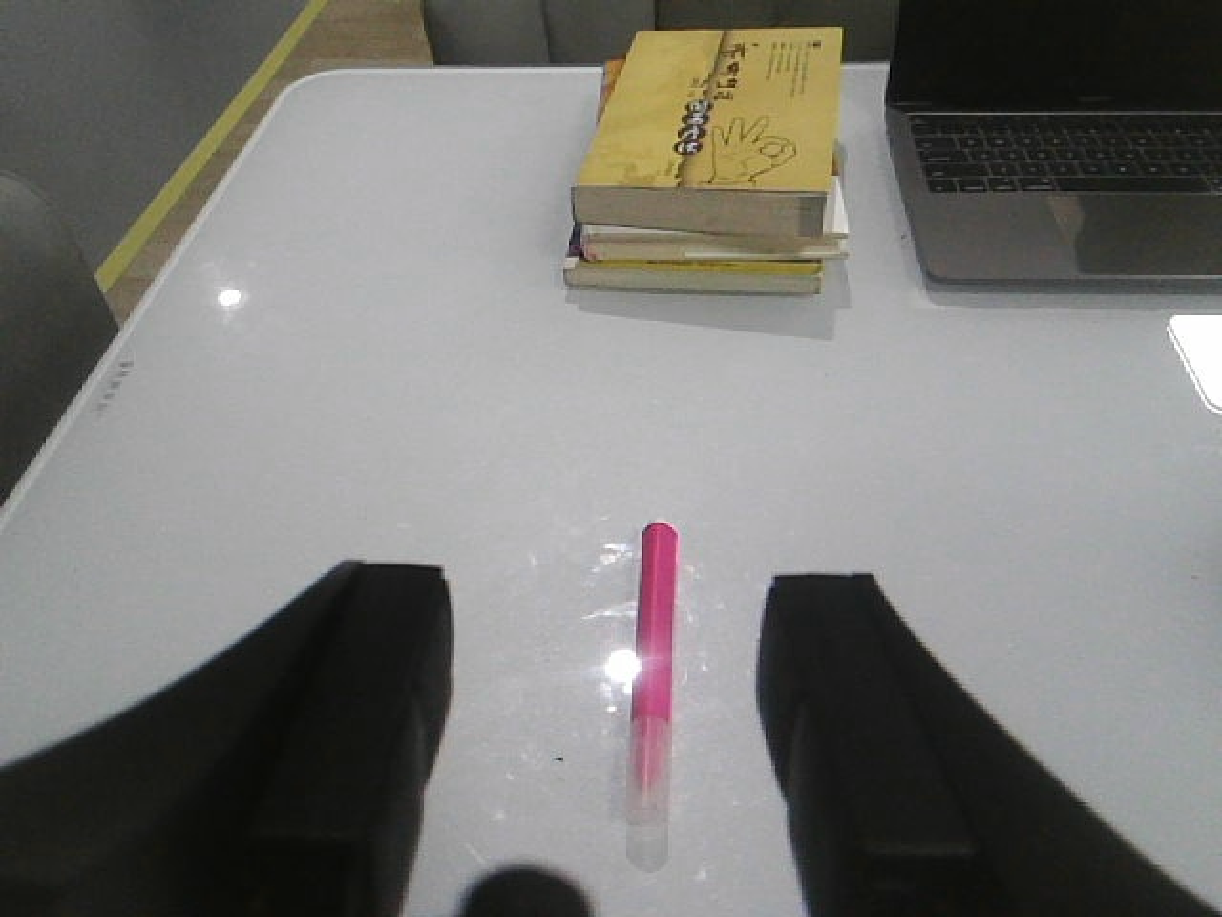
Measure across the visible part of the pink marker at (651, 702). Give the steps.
Actual size ~ 12.5 cm
Edges: (647, 824), (658, 523)
Size in the image = sqrt((658 - 647)**2 + (824 - 523)**2) = 301 px
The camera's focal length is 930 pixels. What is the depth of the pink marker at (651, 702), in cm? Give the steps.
Depth = focal length * actual size / size in the image = 930 * 12.5 / 301 = 38.6 cm
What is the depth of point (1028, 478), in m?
0.45
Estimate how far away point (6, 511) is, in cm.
46.6
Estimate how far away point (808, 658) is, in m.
0.10
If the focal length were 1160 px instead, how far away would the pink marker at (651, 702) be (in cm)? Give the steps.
Depth = focal length * actual size / size in the image = 1160 * 12.5 / 301 = 48.2 cm
